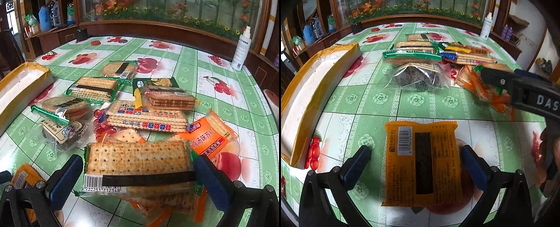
distant one of the point at (x=206, y=161), the point at (x=228, y=23):
The point at (x=228, y=23)
camera-nearest of the point at (x=204, y=135) and the point at (x=34, y=45):
The point at (x=204, y=135)
Distance (the point at (x=42, y=158), the point at (x=64, y=168)):
12 cm
3D dist the point at (x=204, y=135) to the point at (x=34, y=45):
230 cm
Distance (the point at (x=206, y=161), the point at (x=149, y=120)):
9 cm
distance camera to the point at (x=64, y=168):
8 cm
the point at (x=42, y=158) depth from viewpoint:
15 cm
